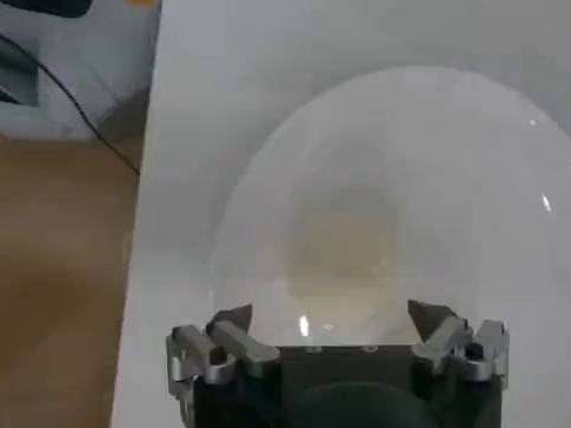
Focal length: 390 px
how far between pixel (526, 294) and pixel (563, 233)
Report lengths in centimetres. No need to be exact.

around 6 cm

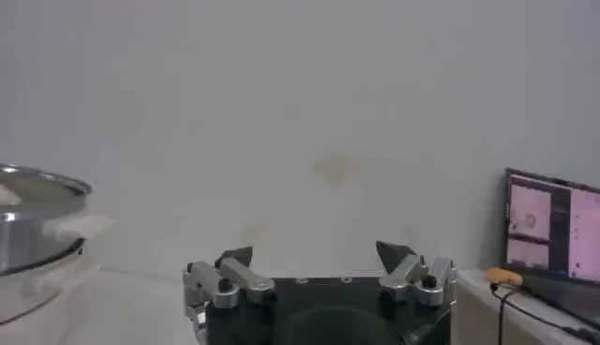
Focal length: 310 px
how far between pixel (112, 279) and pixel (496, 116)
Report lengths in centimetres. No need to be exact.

around 95 cm

